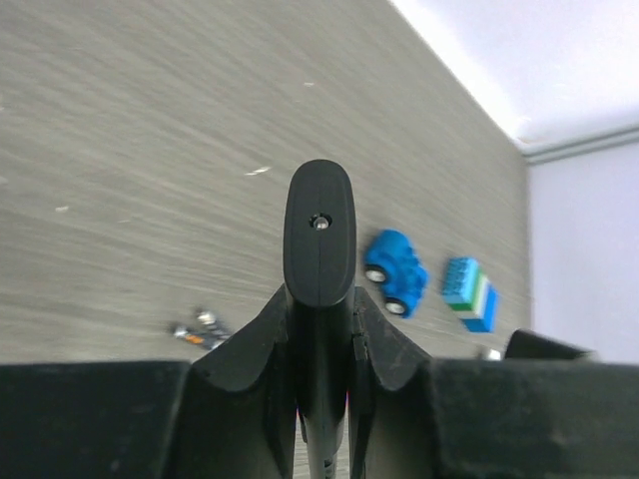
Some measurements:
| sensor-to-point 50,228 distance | 0.26 metres |
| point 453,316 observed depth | 0.59 metres |
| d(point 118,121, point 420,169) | 0.40 metres |
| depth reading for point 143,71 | 0.31 metres |
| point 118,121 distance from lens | 0.30 metres |
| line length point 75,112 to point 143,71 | 0.06 metres |
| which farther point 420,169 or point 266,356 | point 420,169 |
